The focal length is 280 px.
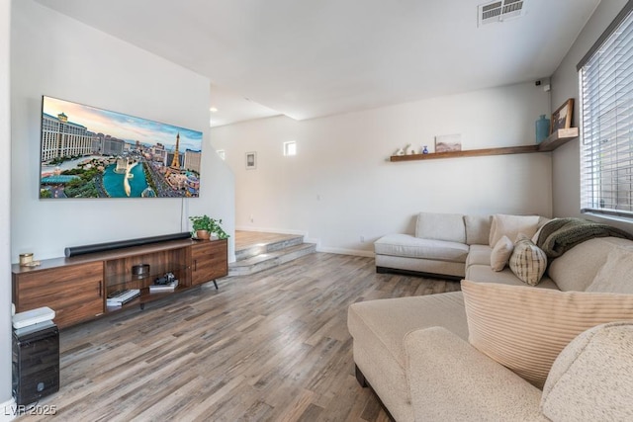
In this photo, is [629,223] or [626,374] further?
[629,223]

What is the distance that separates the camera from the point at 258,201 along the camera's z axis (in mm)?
6426

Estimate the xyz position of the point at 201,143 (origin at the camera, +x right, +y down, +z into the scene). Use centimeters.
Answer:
(-145, -85, 354)

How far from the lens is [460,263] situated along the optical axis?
3.72 metres

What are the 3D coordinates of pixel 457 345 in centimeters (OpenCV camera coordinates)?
(47, 45, 94)

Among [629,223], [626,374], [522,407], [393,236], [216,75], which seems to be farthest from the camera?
[393,236]

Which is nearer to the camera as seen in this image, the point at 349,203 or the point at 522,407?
the point at 522,407

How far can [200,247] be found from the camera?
313cm

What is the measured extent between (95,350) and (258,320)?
1.21m

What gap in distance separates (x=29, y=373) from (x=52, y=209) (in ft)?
4.76

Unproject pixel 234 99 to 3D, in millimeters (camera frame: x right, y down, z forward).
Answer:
(-1426, -1953, 4895)

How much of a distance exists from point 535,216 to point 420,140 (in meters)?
1.99

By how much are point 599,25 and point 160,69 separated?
4.26 m

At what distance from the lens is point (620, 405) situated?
0.47m

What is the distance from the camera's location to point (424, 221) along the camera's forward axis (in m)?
4.43

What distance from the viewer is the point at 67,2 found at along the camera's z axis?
7.51 ft

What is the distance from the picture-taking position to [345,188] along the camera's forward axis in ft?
17.9

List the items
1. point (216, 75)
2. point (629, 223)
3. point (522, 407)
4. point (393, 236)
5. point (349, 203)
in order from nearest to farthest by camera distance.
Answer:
point (522, 407), point (629, 223), point (216, 75), point (393, 236), point (349, 203)

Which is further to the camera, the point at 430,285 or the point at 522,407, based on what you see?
the point at 430,285

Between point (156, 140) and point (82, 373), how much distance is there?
2182 mm

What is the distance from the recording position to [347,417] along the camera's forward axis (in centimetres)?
144

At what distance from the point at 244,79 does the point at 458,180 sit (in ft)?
11.6

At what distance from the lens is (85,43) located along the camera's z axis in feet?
8.50
